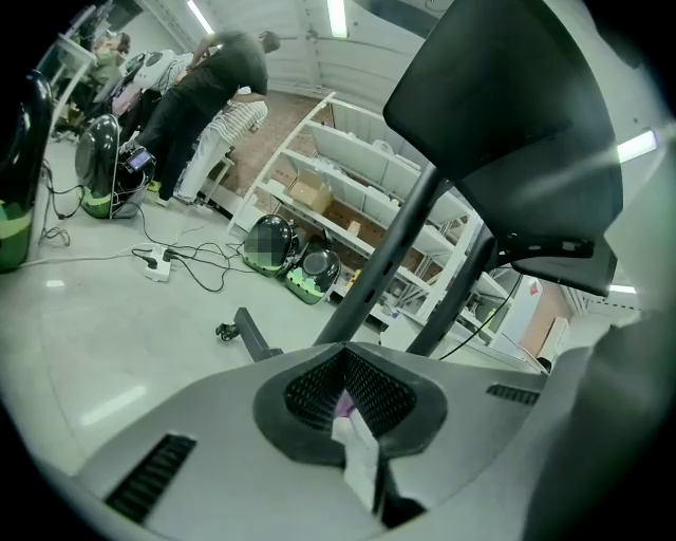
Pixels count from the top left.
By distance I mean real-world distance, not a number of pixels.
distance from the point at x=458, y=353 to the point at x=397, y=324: 60.9 centimeters
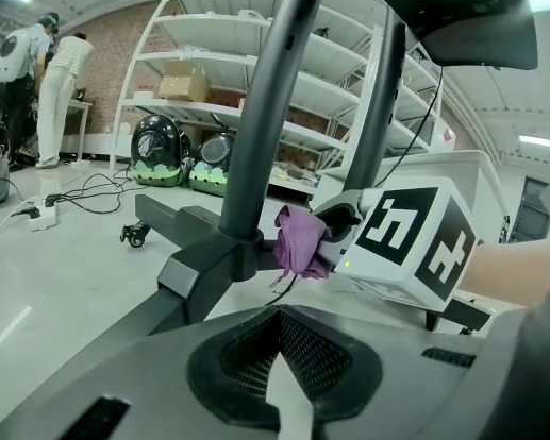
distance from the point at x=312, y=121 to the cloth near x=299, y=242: 194.5 centimeters
